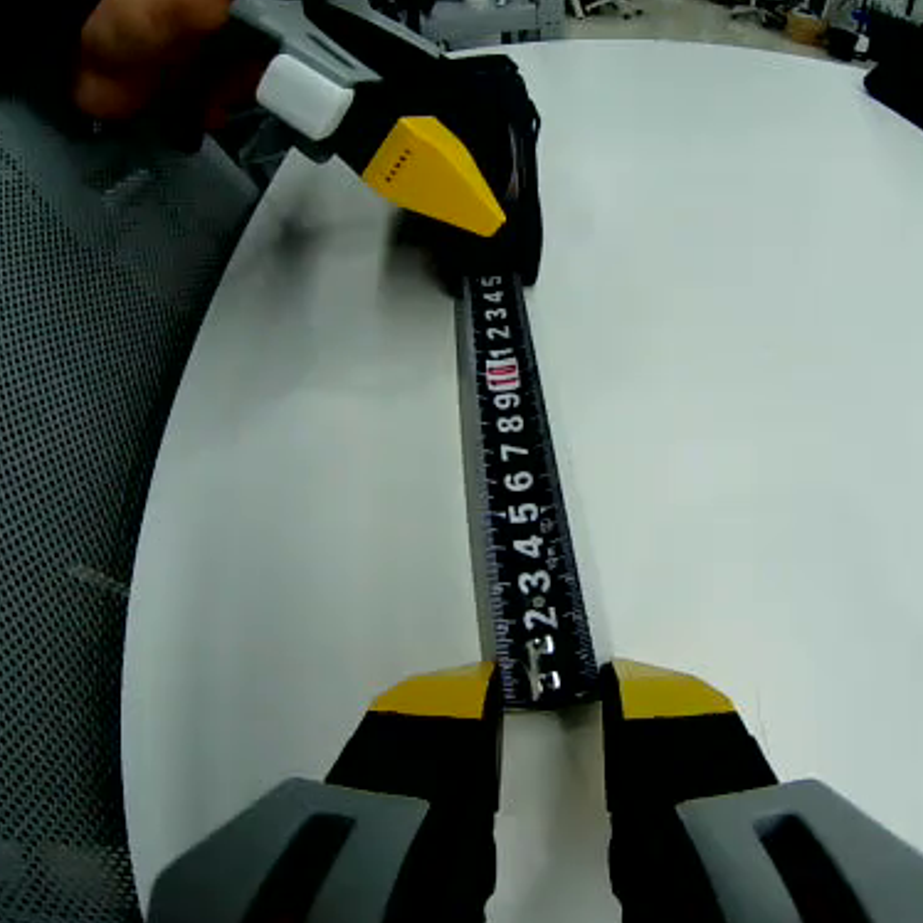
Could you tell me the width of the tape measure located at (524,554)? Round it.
Looks like 1 in.
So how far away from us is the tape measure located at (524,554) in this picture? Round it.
It's about 5 in away.
